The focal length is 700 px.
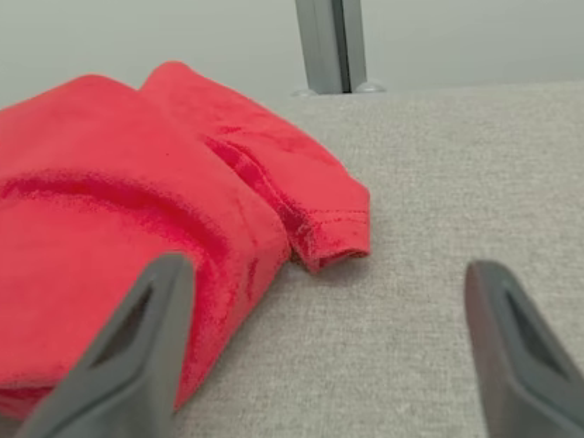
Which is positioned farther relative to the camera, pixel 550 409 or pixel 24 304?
pixel 24 304

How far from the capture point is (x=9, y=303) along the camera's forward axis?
20.1 cm

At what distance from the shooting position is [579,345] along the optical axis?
0.213 m

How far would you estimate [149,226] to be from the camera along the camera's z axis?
0.225 metres

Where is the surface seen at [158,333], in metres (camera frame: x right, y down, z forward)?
(-0.017, 0.015, 0.091)

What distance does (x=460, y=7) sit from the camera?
66.6cm

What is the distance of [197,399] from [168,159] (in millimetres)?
79

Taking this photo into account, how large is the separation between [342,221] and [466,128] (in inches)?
5.44

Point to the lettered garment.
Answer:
[322, 254]

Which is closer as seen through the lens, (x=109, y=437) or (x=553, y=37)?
(x=109, y=437)

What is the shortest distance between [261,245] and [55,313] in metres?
0.070

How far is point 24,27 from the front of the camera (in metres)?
0.755

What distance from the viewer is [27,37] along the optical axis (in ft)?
2.500

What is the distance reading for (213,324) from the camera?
0.718ft

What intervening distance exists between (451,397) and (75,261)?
4.71 inches

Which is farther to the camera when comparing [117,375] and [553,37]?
[553,37]

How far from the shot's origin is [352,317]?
23.9 centimetres

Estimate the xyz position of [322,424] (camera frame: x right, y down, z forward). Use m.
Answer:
(0.009, 0.062, 0.205)
